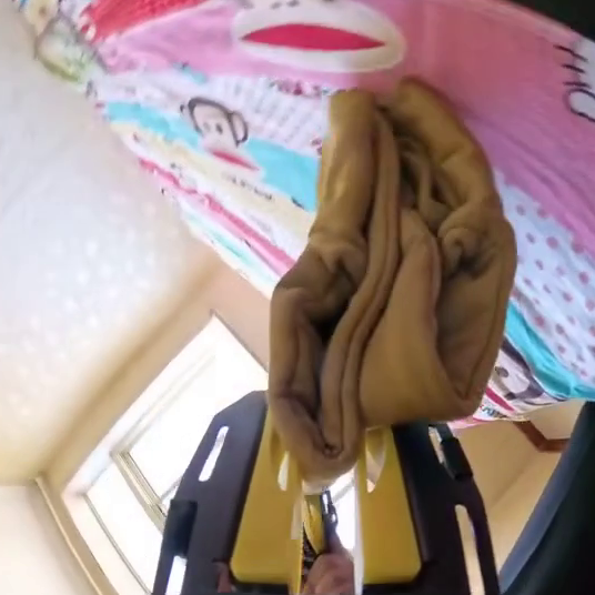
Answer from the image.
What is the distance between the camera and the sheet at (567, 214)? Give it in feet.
0.4 ft.
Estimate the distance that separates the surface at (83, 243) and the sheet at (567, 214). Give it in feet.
5.2 ft.
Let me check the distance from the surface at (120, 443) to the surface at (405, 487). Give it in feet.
7.7 ft.
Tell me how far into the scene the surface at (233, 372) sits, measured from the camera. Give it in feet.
6.4 ft.
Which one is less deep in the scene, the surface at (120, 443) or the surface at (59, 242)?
The surface at (59, 242).
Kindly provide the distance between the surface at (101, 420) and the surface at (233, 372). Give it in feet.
3.2 ft.
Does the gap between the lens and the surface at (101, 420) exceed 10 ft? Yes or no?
No.
